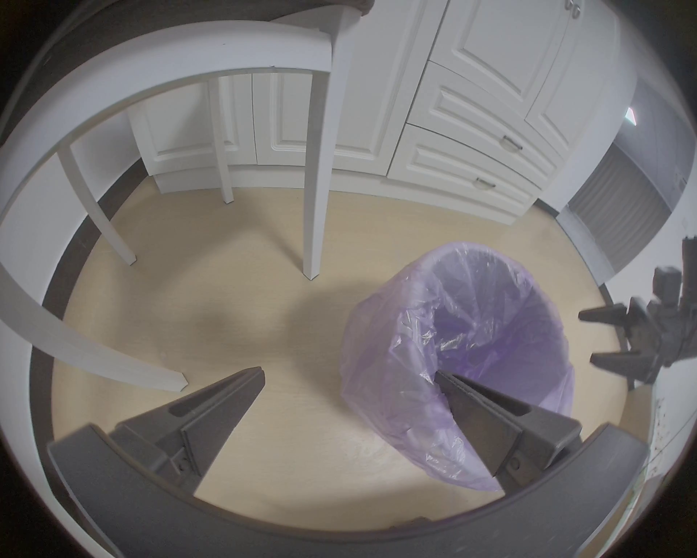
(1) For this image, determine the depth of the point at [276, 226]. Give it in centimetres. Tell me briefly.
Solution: The point at [276, 226] sits 47 centimetres from the camera.
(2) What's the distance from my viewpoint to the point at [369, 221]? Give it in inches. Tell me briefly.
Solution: The point at [369, 221] is at a depth of 22 inches.
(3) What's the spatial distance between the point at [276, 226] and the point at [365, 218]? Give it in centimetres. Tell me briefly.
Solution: Measured point to point, the point at [276, 226] and the point at [365, 218] are 26 centimetres apart.
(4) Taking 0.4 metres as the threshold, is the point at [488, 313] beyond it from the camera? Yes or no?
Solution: No
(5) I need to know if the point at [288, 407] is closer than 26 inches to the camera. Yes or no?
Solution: Yes
